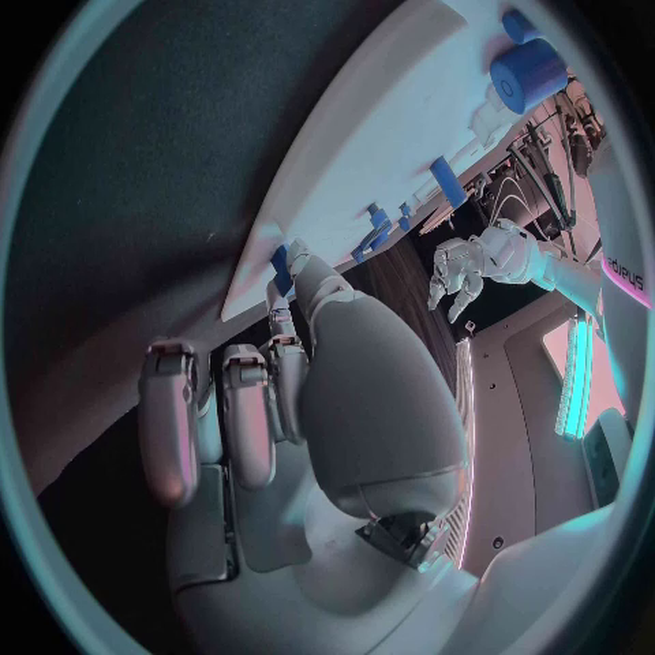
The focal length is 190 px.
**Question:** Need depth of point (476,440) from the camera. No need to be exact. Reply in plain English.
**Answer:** Approximately 134 cm.

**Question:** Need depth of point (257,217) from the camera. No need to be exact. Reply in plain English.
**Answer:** Approximately 9 cm.

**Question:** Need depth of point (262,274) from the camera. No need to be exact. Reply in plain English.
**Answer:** Approximately 15 cm.

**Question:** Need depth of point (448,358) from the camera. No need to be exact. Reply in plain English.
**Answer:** Approximately 215 cm.

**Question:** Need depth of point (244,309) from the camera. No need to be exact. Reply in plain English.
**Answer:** Approximately 20 cm.

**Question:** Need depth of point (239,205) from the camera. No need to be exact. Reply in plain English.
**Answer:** Approximately 7 cm.

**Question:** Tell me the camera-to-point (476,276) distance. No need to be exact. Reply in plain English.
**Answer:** About 28 cm.

